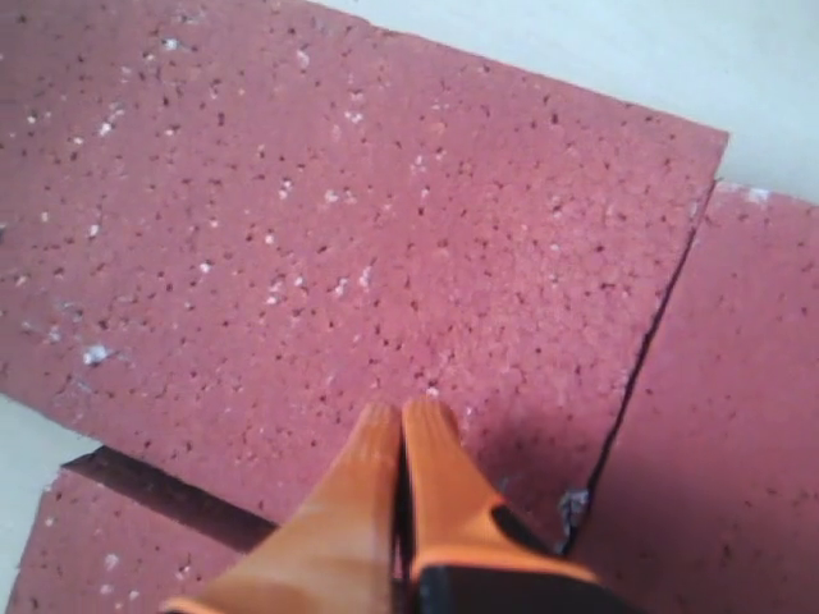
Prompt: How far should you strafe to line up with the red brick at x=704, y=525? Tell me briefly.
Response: Roughly 64 mm right for the red brick at x=704, y=525.

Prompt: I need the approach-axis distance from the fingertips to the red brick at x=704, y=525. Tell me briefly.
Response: Something like 6 mm.

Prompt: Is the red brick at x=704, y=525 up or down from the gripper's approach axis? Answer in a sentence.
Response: To aim directly at the red brick at x=704, y=525, the end effector must shift, in its own frame, down.

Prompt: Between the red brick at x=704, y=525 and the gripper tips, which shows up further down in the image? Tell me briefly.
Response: In the image, the red brick at x=704, y=525 appears further down.

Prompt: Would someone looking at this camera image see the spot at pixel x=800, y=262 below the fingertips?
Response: No.

